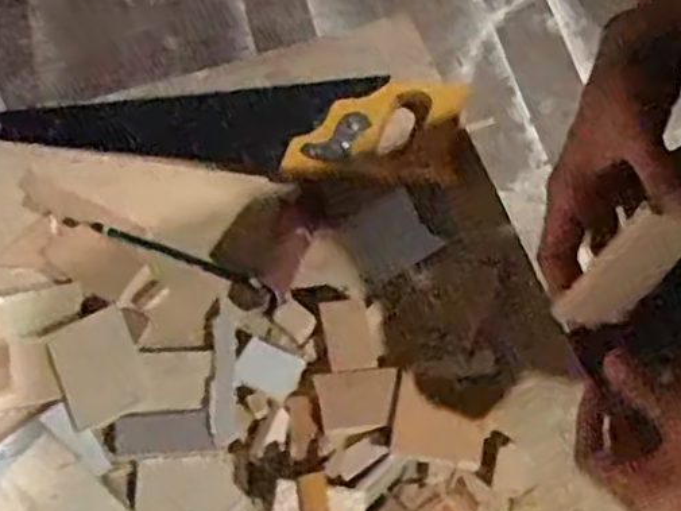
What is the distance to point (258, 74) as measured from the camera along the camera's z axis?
76.9 centimetres

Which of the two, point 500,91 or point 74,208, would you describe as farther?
point 500,91

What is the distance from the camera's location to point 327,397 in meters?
0.624

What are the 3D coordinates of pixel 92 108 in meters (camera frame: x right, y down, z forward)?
(-0.214, -0.127, 0.765)

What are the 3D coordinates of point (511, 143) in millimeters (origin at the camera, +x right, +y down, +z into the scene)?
(322, -211, 1608)

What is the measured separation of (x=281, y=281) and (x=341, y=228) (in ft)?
0.205

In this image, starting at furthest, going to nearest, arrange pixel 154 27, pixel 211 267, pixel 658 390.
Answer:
pixel 154 27, pixel 211 267, pixel 658 390

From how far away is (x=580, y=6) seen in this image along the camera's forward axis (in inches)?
68.14

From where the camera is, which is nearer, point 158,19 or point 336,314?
point 336,314

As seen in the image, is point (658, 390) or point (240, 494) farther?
point (240, 494)

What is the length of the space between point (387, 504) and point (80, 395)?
0.235 meters

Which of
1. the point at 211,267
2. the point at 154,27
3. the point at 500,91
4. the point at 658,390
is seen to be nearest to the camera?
the point at 658,390

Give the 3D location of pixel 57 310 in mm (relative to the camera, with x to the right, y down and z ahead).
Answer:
(-216, 42, 678)

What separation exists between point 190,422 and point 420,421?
0.542 ft

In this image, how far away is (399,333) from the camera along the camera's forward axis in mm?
647

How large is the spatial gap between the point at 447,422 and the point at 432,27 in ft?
3.997

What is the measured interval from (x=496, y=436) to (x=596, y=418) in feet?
0.389

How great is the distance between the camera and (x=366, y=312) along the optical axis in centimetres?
65.1

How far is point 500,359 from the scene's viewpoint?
24.96 inches

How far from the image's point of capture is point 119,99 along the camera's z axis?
0.776 m

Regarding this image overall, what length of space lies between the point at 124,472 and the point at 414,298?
244mm

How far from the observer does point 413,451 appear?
606 mm

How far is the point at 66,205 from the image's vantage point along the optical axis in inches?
28.51
